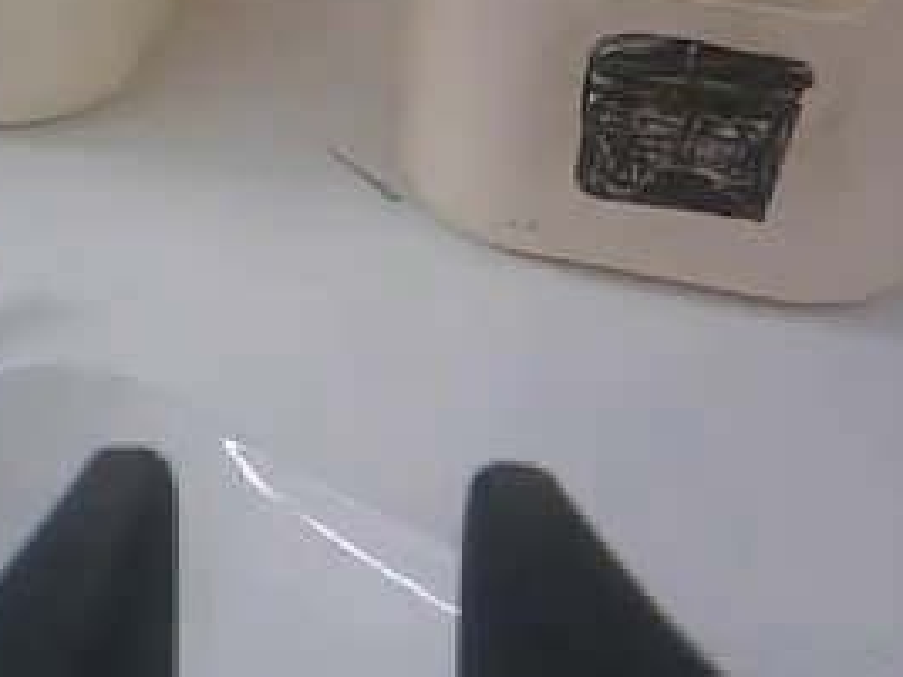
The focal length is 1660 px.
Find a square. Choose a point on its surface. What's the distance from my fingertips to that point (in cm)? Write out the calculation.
Where the fingertips would meet: pixel (316, 573), depth ≈ 12.0 cm
Square: pixel (695, 129), depth ≈ 40.1 cm
Ahead = object depth - fingertip depth = 40.1 - 12.0 = 28.1 cm
Right of the fingertips ≈ 9.0 cm
Down from the fingertips ≈ -3.3 cm
Straight-line distance = sqrt(ahead^2 + right^2 + down^2) = sqrt(28.1^2 + 9.0^2 + (-3.3)^2) = 29.7 cm
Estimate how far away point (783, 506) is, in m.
0.37
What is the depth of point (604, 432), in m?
0.39
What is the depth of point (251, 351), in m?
0.41
